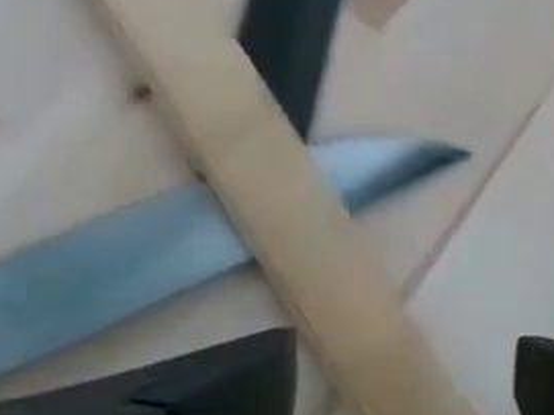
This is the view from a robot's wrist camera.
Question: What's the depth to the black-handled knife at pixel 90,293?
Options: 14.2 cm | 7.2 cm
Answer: 14.2 cm

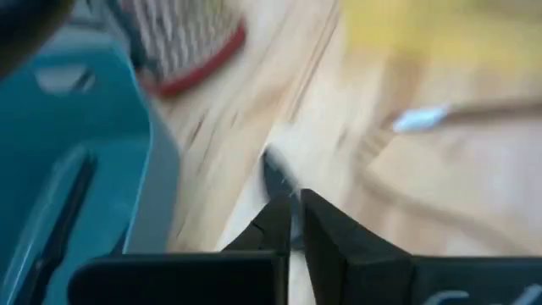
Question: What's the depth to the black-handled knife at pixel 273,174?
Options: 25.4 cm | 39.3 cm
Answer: 25.4 cm

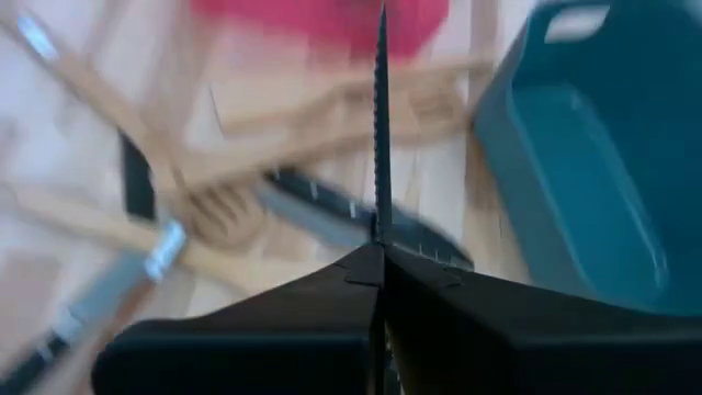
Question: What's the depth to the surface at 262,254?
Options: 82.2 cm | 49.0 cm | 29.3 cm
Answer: 29.3 cm

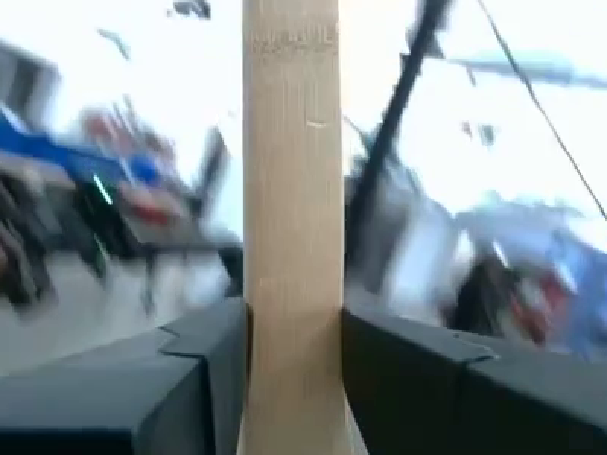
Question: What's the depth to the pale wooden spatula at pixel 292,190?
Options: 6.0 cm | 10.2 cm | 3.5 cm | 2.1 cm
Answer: 10.2 cm

